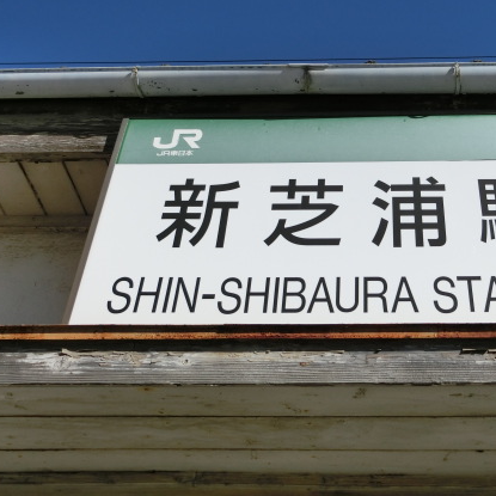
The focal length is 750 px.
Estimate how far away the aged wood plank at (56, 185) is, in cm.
297.4
